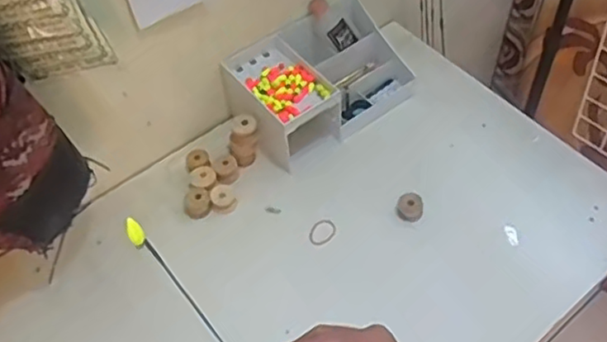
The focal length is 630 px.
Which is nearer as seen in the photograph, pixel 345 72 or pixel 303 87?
pixel 303 87

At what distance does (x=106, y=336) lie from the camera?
0.748 meters

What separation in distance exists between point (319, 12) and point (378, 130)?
0.594ft

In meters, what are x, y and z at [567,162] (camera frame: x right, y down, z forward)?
(0.342, -0.011, 0.802)

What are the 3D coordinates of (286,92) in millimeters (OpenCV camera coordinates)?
(-21, -101, 810)

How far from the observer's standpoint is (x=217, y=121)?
35.33 inches

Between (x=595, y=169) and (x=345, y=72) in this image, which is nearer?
(x=595, y=169)

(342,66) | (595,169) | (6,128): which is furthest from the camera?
(342,66)

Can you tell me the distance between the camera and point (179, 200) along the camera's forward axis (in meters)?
0.816

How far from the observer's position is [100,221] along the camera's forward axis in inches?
31.70

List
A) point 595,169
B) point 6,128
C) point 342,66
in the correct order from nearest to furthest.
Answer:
point 6,128 < point 595,169 < point 342,66

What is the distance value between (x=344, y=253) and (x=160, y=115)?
11.65 inches

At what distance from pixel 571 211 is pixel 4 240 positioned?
0.644 m

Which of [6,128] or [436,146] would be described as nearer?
[6,128]

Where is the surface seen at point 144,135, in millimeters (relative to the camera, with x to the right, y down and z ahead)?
(-203, -46, 821)

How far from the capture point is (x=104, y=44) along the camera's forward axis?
63.2 cm

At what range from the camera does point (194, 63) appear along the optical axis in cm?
82.2

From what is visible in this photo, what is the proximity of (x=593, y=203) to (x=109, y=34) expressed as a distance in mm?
610

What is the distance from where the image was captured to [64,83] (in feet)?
2.264

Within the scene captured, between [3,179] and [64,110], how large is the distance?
12.9cm

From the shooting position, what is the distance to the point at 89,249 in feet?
2.598

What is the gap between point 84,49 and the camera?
621 mm
